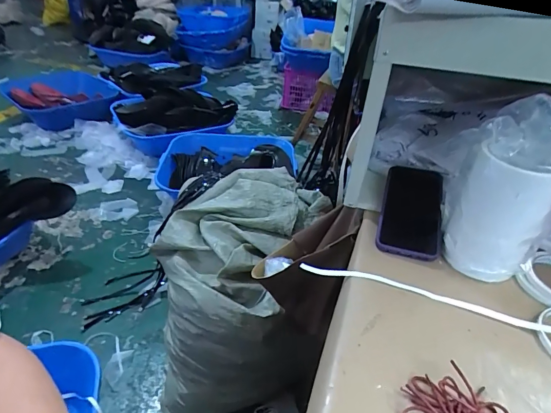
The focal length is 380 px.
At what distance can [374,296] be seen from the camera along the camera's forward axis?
0.42m

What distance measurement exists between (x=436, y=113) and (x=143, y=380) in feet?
3.14

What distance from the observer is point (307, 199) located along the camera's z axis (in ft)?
3.27

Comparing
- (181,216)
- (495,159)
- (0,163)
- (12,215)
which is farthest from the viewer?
(0,163)

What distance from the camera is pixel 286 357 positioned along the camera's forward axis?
0.79m

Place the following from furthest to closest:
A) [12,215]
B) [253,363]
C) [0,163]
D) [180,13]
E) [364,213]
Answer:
[0,163], [180,13], [12,215], [253,363], [364,213]

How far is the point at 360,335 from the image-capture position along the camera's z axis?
377mm

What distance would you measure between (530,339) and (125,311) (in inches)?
42.52

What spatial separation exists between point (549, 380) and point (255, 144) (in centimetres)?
140.8

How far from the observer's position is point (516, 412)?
1.052 feet

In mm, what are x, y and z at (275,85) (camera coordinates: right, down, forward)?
(3, -678, 2109)

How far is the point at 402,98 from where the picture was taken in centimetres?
66.7

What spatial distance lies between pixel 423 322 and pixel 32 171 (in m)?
1.60

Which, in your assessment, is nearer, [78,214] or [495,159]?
[495,159]

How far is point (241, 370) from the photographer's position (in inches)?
31.99

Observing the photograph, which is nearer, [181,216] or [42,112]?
[181,216]

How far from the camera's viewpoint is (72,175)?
1.51 meters

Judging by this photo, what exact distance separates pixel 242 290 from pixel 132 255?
684 millimetres

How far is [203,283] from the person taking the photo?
0.79m

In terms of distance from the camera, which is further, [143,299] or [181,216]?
[143,299]

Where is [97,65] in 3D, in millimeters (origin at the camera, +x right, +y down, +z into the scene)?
(-852, -674, 1807)

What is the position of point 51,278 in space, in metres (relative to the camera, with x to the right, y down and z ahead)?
(-0.719, 0.231, 1.213)

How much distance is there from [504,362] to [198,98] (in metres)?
1.47
